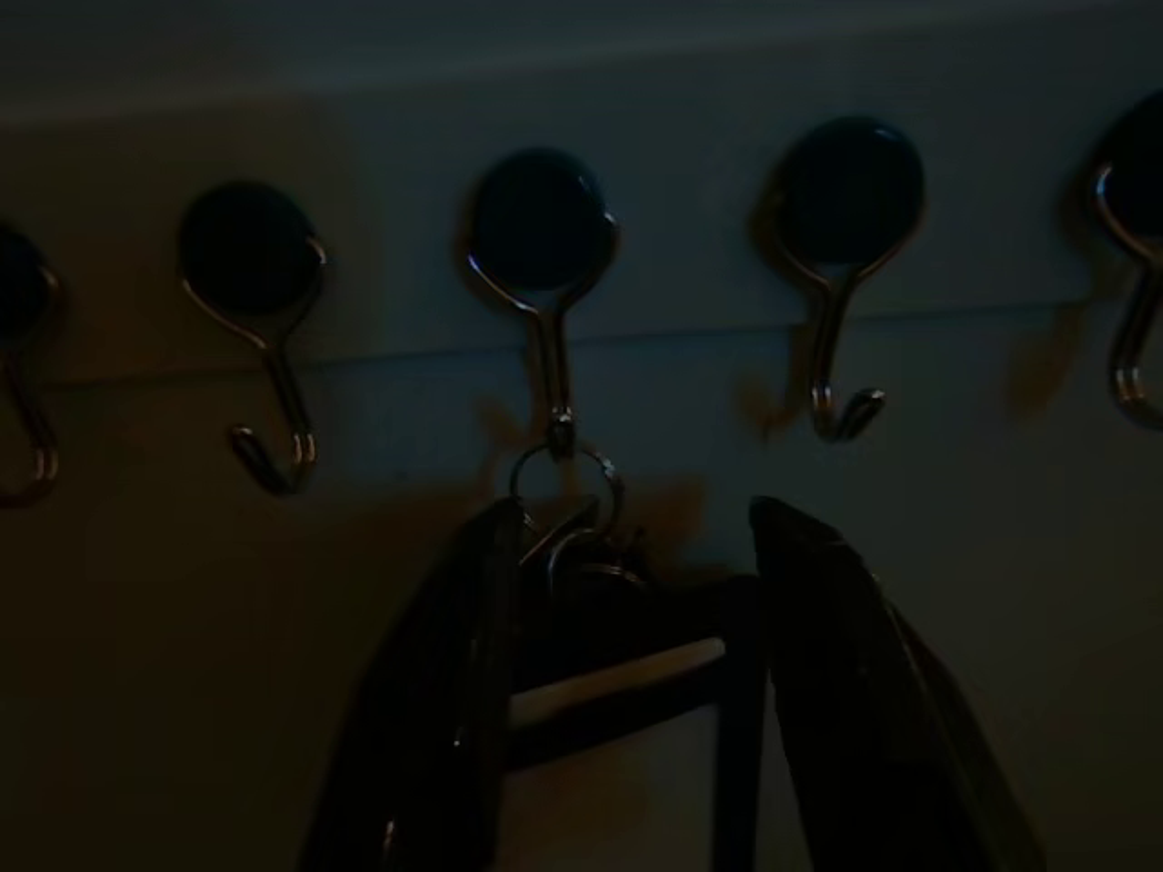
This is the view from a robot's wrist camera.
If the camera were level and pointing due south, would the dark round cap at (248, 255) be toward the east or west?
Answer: east
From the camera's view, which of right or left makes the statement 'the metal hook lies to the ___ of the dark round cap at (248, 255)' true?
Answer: right
